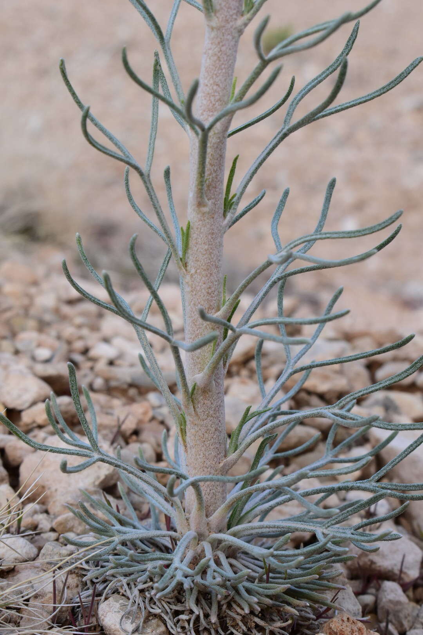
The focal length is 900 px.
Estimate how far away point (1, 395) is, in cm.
53.3
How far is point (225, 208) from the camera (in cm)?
37.4
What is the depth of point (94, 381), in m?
0.618
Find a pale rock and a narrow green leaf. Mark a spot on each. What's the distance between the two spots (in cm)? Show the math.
Pale rock: pixel (61, 481), depth ~ 46.7 cm
Narrow green leaf: pixel (229, 186), depth ~ 36.8 cm
Difference in the image plane ~ 16.3 cm
Depth difference = 46.7 - 36.8 = 9.9 cm
Distance = sqrt(difference in the image plane**2 + depth difference**2) = sqrt(16.3**2 + 9.9**2) = 19.1 cm
